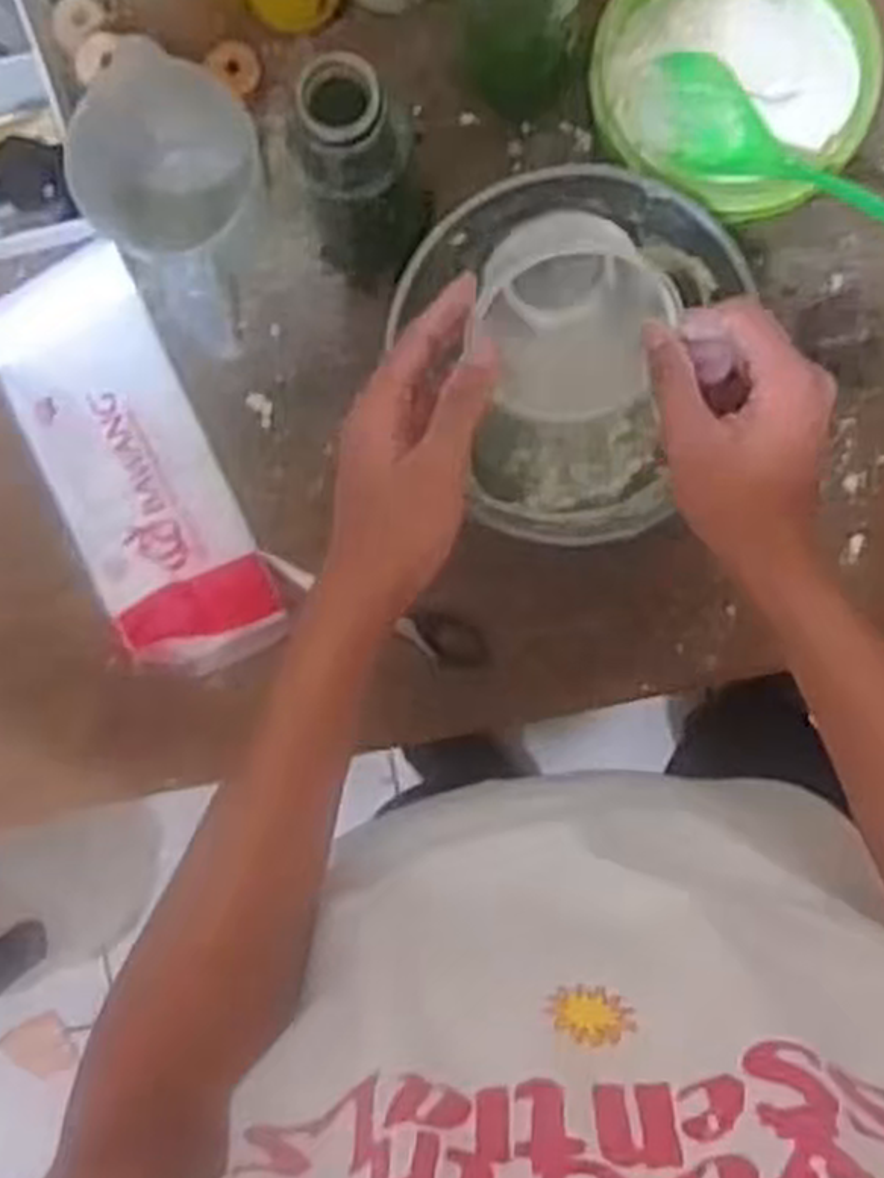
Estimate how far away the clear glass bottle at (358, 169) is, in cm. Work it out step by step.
Edge pixels: (325, 52), (394, 281)
True size ≈ 12.9 cm
Size in the image = √((394 - 325)² + (281 - 52)²) = 239 px
Focal length ≈ 1220 px
Distance from the camera = focal length · true size / size in the image = 1220 · 12.9 / 239 = 65.8 cm
